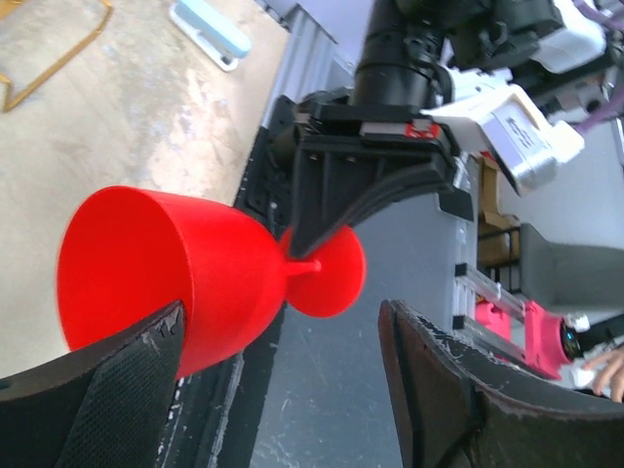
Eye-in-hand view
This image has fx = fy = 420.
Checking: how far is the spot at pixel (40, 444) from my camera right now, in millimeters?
The camera is 66 mm from the spot at pixel (40, 444).
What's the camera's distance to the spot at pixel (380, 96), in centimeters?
Depth: 26.8 cm.
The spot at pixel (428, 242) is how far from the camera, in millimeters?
The depth is 824 mm.
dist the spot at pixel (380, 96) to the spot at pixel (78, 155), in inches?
Around 12.9 in.
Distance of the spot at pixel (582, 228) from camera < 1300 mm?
no
